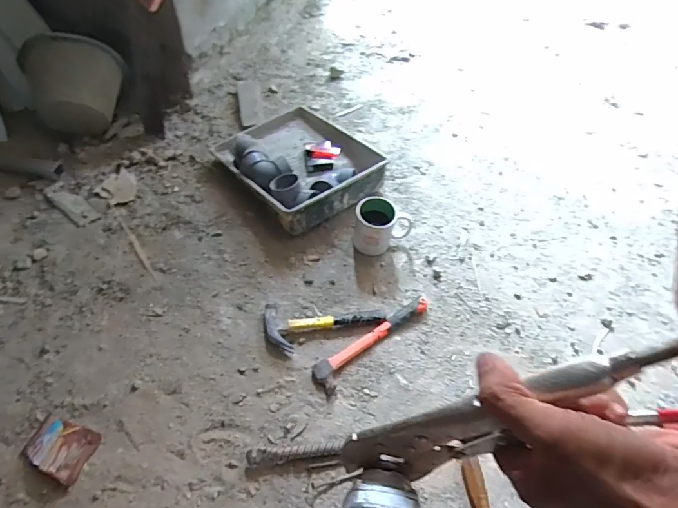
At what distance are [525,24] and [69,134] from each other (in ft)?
5.197

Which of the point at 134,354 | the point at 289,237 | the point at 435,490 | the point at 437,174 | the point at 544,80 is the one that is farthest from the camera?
the point at 544,80

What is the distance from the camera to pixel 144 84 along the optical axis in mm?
1121

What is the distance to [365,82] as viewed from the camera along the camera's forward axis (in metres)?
1.354

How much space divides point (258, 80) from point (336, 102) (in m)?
0.253

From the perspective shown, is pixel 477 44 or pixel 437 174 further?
pixel 477 44

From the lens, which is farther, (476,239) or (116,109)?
(116,109)

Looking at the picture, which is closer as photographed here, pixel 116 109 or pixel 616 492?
pixel 616 492

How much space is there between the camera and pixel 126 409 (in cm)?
73.2

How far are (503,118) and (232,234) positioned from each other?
811 millimetres

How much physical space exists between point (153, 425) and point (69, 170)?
2.211ft

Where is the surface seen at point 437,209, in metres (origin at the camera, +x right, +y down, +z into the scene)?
(0.227, -0.103, 1.034)

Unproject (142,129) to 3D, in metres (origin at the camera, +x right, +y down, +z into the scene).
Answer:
(-0.510, -0.324, 1.163)

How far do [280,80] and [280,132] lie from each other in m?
0.294

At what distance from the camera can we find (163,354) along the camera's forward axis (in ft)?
2.606

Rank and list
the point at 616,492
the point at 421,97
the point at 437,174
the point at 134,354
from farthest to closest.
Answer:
the point at 421,97
the point at 437,174
the point at 134,354
the point at 616,492

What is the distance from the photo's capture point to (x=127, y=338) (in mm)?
813

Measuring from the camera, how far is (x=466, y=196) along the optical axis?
1059 millimetres

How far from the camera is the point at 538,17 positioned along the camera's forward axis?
1.723 m

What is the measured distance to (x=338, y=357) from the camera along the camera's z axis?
788 mm

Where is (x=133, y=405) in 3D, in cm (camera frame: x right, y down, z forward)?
(-33.8, 24.8, 73.5)

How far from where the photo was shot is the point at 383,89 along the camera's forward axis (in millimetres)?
1323

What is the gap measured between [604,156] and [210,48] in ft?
3.556
